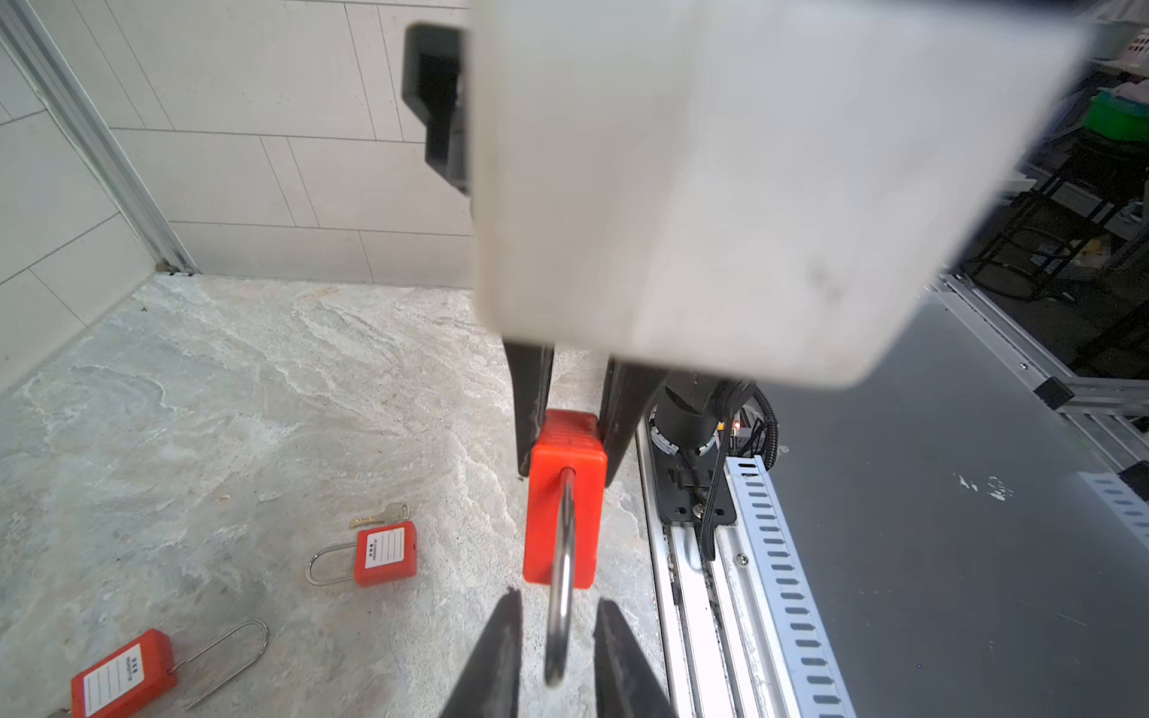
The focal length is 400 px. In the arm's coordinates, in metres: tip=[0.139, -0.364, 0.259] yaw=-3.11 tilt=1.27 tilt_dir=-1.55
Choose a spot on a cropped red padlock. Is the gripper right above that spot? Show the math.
Cropped red padlock: pixel (129, 679)
Going straight down, the gripper lands at: (550, 613)
Offset right in the picture ≈ -0.286 m
Offset up in the picture ≈ 0.036 m, after correcting for the viewing angle (in raw pixels, the point is below the landing spot)
Picture right, in the arm's axes = (cos(yaw), sin(yaw)) = (cos(-3.11), sin(-3.11)) = (-1.000, -0.032)
Picture up, in the arm's axes = (-sin(yaw), cos(yaw)) = (0.032, -1.000)
Move = offset right × picture right + offset up × picture up = -0.286 × (-1.000, -0.032) + 0.036 × (0.032, -1.000) = (0.287, -0.027) m
Goal = tip + move = (0.139, -0.364) + (0.287, -0.027) = (0.426, -0.391) m
Distance to move = √(0.287² + (-0.027)²) = 0.288 m
Lined up (within 0.02 m)? 0.288 ≥ 0.02, so no
